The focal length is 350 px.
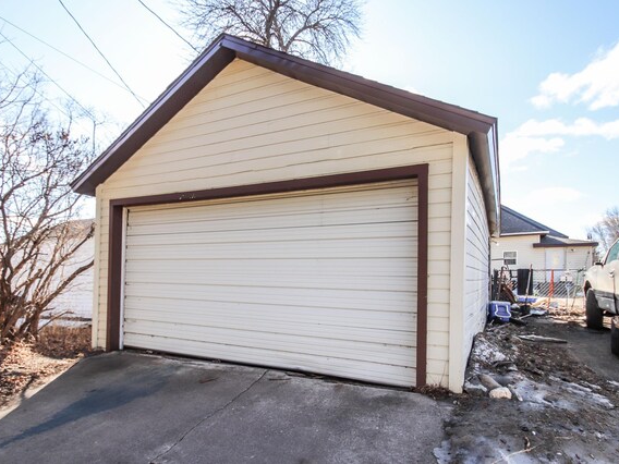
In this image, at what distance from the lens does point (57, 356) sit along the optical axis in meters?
5.64

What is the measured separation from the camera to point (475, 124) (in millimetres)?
3420

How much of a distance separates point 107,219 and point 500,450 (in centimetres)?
613

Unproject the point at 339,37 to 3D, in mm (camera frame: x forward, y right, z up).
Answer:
(11885, 1000, 6549)

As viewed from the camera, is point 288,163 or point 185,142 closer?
point 288,163

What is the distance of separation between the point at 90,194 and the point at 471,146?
20.0ft

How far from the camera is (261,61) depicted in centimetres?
458

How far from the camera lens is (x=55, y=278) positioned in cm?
767

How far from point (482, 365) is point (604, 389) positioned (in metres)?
1.29

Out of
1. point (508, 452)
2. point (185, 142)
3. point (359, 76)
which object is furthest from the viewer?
point (185, 142)

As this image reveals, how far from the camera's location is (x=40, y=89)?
6379 millimetres

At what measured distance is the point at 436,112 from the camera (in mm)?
3524

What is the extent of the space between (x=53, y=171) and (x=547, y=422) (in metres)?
8.32

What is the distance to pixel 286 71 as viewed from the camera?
4426 millimetres

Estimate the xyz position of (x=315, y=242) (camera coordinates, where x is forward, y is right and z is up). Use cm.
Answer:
(439, 7, -13)

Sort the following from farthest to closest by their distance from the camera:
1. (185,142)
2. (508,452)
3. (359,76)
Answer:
(185,142) > (359,76) > (508,452)

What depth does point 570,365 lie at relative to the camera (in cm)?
499

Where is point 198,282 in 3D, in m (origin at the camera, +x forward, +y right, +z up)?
(5.20, -1.65, -0.75)

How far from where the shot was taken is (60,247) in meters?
7.14

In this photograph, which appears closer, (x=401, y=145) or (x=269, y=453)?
(x=269, y=453)

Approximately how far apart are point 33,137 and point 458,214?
719 centimetres

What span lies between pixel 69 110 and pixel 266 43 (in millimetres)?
7234

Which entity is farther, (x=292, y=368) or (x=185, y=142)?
(x=185, y=142)
